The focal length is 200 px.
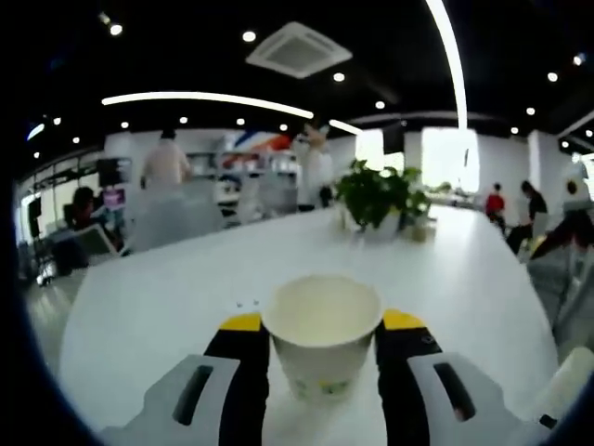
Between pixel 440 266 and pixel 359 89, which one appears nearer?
pixel 440 266

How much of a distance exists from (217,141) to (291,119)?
231.6cm

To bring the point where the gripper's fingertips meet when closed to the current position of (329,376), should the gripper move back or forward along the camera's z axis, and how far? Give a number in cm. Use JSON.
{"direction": "back", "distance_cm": 3.9}

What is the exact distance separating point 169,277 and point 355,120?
17.572 feet

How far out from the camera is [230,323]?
9.0cm

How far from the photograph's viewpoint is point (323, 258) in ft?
1.93

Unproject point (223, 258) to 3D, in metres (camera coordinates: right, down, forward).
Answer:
(-0.300, 0.096, 0.575)

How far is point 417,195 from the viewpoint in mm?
656

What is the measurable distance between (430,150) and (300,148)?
441.4 cm

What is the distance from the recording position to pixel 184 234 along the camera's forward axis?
0.75 metres

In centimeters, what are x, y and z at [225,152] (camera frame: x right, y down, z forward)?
(-238.7, -195.6, 444.4)

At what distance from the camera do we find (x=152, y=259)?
528 millimetres

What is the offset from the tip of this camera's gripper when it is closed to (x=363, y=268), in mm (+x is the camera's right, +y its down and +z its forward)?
(125, 57, 387)

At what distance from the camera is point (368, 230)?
29.63 inches

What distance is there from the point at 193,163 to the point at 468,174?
267.60 inches

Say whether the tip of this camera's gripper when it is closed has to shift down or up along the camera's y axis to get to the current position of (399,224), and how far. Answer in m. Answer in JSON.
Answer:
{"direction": "up", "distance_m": 0.068}

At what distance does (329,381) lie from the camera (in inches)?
3.46

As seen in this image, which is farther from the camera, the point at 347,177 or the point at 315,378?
the point at 347,177

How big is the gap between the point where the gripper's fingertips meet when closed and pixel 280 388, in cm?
16.4

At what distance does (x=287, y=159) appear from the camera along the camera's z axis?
546.9cm

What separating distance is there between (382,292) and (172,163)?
7.317 ft

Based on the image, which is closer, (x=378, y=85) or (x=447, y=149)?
(x=378, y=85)

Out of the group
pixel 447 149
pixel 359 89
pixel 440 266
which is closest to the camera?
pixel 440 266

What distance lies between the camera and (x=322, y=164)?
1.45 metres

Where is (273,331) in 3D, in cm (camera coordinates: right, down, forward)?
(-2.1, 4.9, 8.4)

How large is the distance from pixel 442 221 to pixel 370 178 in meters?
0.71

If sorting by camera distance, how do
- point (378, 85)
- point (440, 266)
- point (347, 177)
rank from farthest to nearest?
point (378, 85)
point (347, 177)
point (440, 266)
